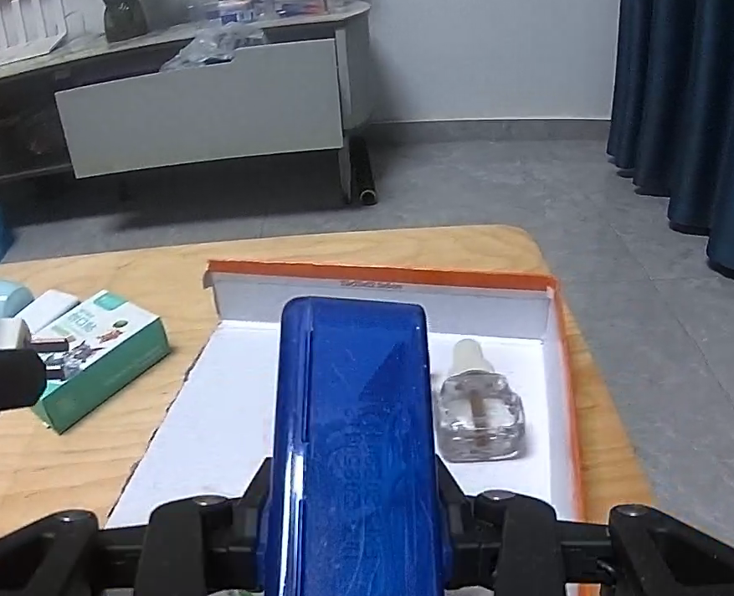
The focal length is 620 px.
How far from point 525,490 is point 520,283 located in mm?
134

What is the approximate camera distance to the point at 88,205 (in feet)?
5.155

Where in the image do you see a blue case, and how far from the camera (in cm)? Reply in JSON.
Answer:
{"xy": [356, 472], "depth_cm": 10.6}

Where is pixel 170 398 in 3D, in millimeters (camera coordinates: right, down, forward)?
(-121, 61, 367)

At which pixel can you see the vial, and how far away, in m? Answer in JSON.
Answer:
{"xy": [481, 413], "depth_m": 0.307}

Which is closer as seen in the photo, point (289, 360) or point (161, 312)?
point (289, 360)

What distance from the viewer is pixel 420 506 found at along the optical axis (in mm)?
104

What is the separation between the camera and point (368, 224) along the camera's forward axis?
1372 mm

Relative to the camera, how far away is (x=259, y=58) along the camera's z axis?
1.144 m

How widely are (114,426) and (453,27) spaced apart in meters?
1.526

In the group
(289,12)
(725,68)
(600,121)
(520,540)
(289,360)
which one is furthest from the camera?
(600,121)

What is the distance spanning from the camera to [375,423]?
11.3 centimetres

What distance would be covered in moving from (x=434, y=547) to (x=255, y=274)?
318 millimetres

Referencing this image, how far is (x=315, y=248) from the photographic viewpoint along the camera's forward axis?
513 millimetres

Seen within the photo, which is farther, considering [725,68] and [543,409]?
[725,68]

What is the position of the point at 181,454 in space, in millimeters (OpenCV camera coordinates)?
(-102, 85, 325)

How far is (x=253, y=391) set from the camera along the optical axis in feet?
1.196

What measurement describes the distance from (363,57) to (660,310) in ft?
2.773

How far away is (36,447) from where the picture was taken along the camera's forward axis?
333 millimetres
